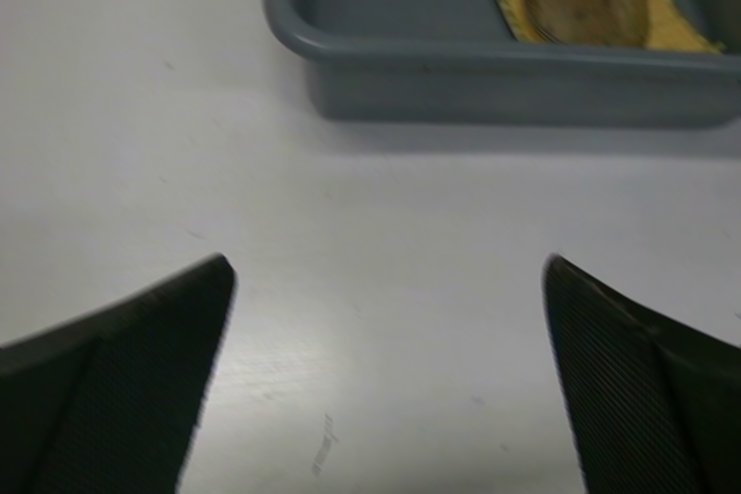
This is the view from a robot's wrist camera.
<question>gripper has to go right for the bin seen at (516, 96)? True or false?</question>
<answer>True.</answer>
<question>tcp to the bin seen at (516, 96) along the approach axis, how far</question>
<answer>27.4 cm.</answer>
